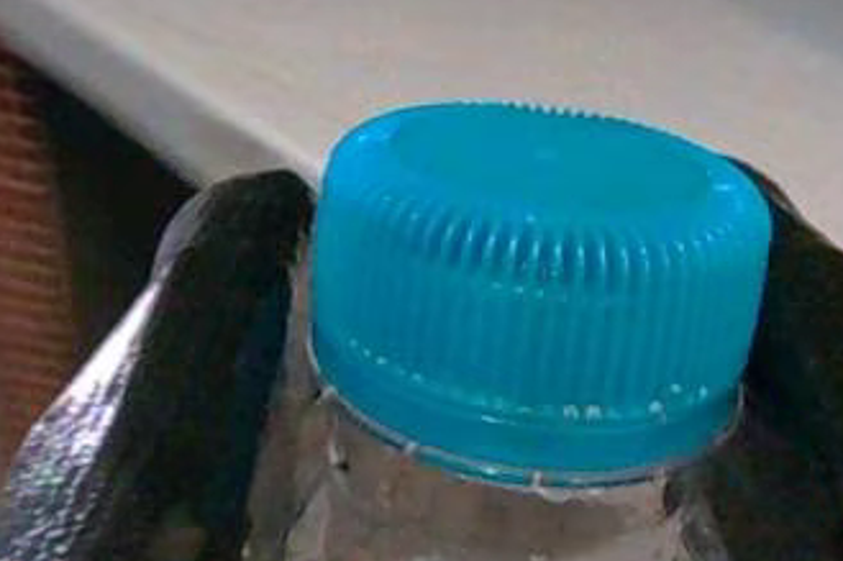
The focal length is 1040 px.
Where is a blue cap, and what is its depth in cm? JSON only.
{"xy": [541, 267], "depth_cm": 6.1}
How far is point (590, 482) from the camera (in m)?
0.066
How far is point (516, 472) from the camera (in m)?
0.065
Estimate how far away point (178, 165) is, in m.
0.425
